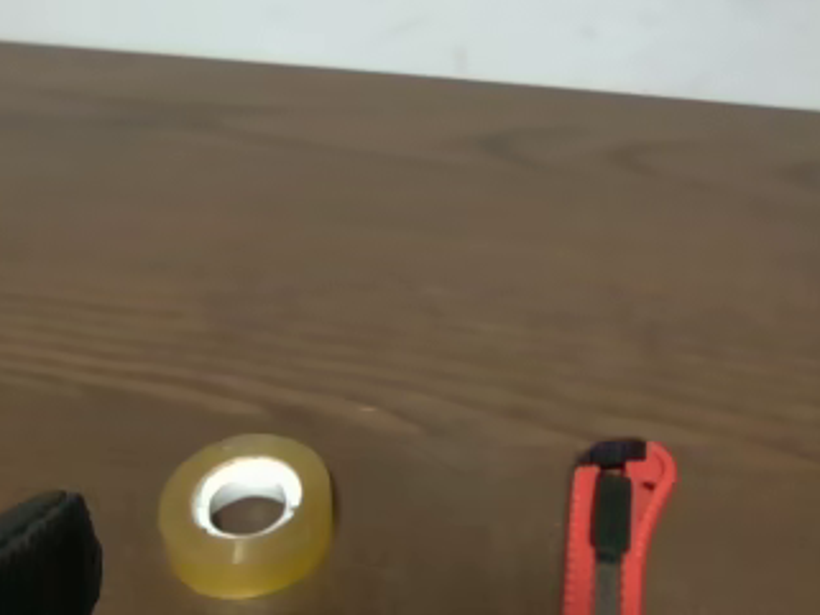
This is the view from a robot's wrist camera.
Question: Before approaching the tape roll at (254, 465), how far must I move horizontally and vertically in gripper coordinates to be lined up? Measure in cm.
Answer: It's 7.7 centimeters to the left and 12.4 centimeters down.

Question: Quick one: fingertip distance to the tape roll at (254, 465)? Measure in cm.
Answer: My estimate: 21.3 centimeters.

